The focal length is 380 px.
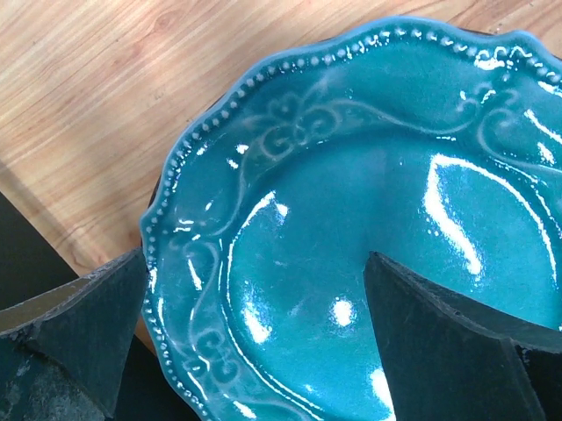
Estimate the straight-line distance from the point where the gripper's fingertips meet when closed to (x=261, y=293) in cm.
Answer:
2.9

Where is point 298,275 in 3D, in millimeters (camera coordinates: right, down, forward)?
(7, 29, 166)

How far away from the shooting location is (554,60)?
4.56 inches

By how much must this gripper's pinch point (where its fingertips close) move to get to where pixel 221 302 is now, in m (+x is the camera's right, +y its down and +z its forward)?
(-0.017, 0.023, 0.023)

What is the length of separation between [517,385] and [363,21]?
138mm

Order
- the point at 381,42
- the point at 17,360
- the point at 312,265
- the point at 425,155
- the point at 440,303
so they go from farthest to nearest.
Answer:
the point at 312,265 > the point at 425,155 > the point at 381,42 > the point at 440,303 > the point at 17,360

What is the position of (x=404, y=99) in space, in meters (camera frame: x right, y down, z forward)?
(0.041, -0.037, 0.131)

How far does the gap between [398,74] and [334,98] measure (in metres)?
0.021

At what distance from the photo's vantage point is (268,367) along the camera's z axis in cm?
17.9

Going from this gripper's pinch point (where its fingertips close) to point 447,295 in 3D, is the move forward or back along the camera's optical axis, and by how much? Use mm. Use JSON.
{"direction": "back", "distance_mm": 46}

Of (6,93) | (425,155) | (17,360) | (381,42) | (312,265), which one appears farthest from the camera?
(6,93)

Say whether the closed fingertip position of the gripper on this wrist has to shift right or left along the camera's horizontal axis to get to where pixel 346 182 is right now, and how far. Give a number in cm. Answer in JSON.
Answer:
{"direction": "right", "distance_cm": 3.6}

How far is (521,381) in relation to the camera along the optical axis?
0.211ft

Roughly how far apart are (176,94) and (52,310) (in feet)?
0.392

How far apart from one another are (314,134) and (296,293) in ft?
0.231

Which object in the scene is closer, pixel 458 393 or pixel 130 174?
pixel 458 393

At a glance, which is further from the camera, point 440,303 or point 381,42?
point 381,42

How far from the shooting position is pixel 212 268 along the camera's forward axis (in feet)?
0.544

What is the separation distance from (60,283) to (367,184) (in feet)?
0.483

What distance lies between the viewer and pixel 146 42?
6.68 inches

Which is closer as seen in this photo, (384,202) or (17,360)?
(17,360)

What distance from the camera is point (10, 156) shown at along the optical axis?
19.7cm

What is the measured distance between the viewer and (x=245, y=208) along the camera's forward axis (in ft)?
0.520

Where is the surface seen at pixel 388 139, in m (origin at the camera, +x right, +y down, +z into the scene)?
(0.039, -0.026, 0.143)

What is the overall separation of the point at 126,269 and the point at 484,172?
0.428ft

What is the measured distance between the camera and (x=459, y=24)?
0.491ft

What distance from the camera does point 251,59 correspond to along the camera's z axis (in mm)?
165
